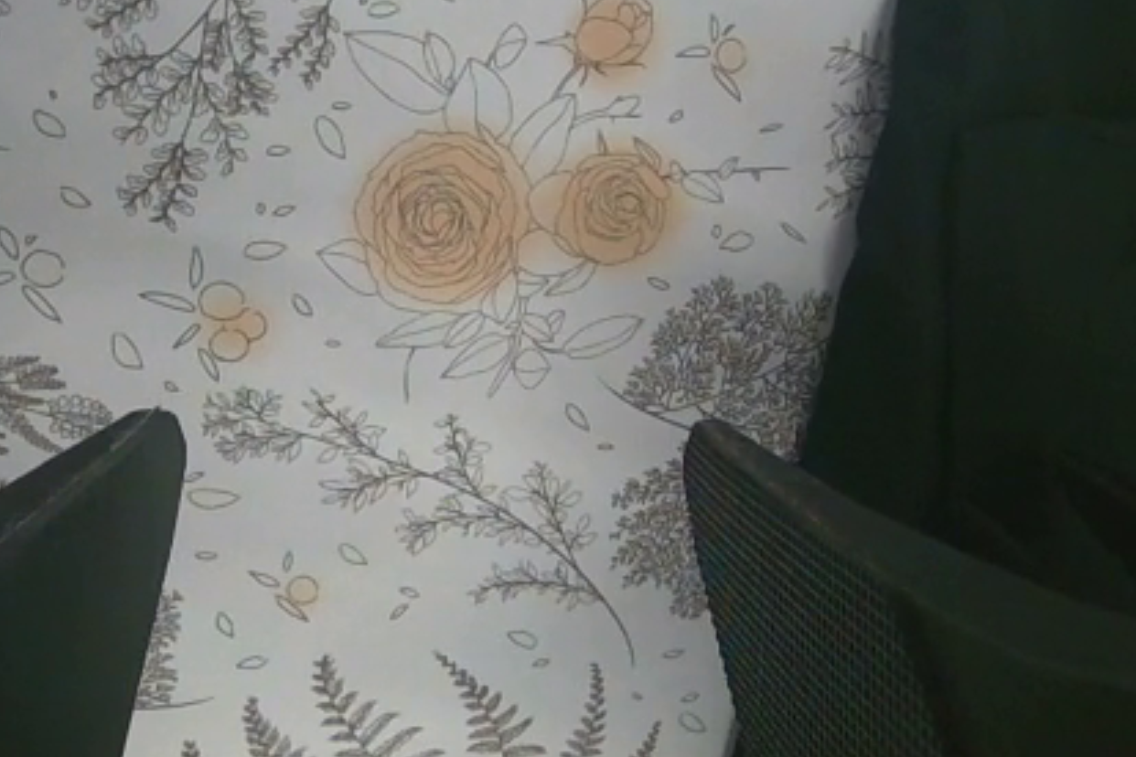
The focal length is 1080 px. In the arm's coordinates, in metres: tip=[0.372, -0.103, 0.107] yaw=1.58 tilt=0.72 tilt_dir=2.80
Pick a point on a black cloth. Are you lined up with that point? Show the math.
Black cloth: at (1079, 371)
Spot straight below the gripper: (310, 308)
Error right in the image ≈ 0.199 m
Error up in the image ≈ -0.025 m
Image right, in the arm's axes = (cos(yaw), sin(yaw)) = (cos(1.58), sin(1.58)) = (-0.009, 1.000)
Image up, in the arm's axes = (-sin(yaw), cos(yaw)) = (-1.000, -0.009)
Move = error right × image right + error up × image up = 0.199 × (-0.009, 1.000) + (-0.025) × (-1.000, -0.009) = (0.023, 0.199) m
Goal = tip + move = (0.372, -0.103) + (0.023, 0.199) = (0.395, 0.096) m
Length of the move = √(0.023² + 0.199²) = 0.200 m
Lined up (within 0.02 m)? 0.200 ≥ 0.02, so no
